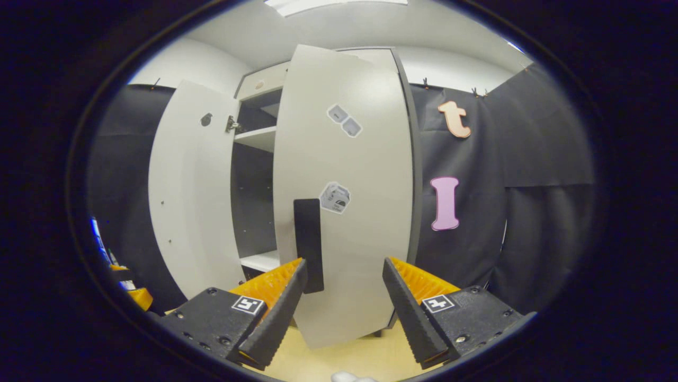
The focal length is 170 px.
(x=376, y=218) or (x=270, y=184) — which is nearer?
(x=376, y=218)

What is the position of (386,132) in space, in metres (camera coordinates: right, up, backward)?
(0.091, 0.139, -0.302)

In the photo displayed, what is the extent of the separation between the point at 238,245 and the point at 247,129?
16.89 inches

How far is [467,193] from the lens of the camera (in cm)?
73.0

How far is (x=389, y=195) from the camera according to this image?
12.16 inches

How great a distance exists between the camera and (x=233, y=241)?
42.5 centimetres

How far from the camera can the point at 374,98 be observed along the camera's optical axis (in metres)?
0.296

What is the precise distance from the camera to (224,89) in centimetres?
32.1

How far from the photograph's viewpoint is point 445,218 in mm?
773

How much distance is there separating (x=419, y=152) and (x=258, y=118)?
1.779 feet

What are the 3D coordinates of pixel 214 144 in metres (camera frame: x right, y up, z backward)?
(-0.332, 0.153, -0.337)

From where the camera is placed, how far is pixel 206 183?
330mm

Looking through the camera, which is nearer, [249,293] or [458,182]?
[249,293]

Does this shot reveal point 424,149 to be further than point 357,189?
Yes

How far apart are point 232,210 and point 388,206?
0.439 metres

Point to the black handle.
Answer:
(309, 243)

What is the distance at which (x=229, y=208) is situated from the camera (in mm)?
418

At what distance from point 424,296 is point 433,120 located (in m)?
1.021
